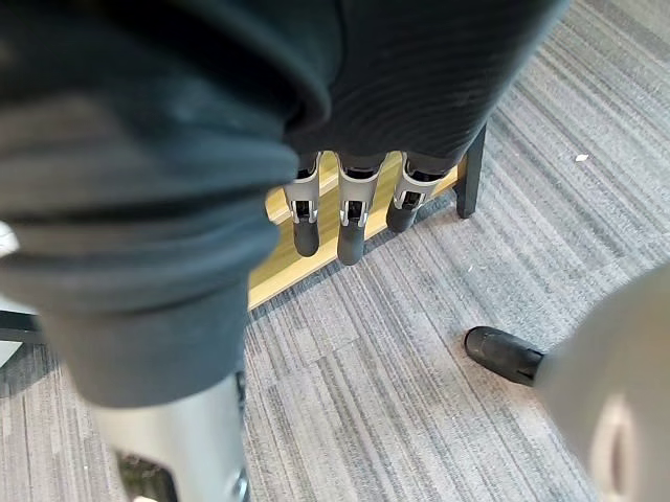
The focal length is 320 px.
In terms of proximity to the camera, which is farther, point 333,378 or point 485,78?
point 333,378

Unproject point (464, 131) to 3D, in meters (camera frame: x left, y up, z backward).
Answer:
(-0.035, 0.033, -0.080)

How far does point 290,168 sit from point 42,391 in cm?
123.9

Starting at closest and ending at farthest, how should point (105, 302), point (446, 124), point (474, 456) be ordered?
point (105, 302), point (446, 124), point (474, 456)

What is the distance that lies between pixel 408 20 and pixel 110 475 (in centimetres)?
101.3

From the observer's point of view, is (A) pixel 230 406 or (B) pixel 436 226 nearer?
(A) pixel 230 406

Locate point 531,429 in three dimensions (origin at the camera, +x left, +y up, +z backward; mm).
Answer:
(-299, -246, -463)

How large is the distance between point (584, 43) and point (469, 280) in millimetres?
482

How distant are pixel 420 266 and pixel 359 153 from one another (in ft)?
1.711

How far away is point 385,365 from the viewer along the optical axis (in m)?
0.561

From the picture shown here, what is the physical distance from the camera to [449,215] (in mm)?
583

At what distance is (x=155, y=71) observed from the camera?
0.119ft

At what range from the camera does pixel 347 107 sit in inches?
2.58

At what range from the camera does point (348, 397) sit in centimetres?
57.0

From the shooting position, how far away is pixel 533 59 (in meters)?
0.590

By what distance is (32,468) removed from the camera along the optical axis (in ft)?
2.776

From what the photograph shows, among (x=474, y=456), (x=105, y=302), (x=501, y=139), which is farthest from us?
(x=501, y=139)

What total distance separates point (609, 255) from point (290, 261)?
0.499m

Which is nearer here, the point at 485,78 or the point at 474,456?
the point at 485,78

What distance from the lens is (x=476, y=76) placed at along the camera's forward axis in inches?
2.36

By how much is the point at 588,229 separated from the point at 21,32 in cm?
64.3

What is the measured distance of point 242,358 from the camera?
65 mm

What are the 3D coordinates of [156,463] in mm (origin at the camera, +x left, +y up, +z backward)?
(29, -34, -53)
